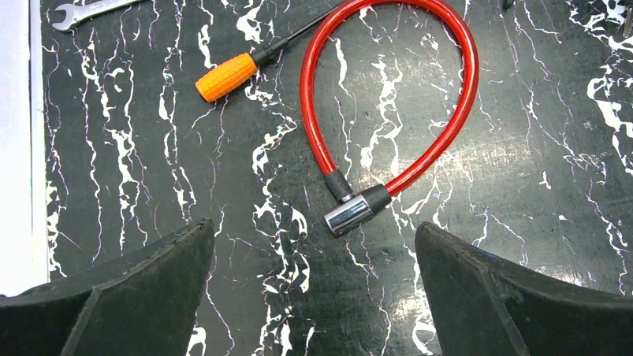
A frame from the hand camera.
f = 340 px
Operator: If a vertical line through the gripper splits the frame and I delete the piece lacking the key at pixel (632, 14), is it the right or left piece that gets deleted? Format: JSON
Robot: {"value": "left"}
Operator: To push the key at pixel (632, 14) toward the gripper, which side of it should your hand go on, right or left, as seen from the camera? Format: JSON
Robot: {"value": "right"}
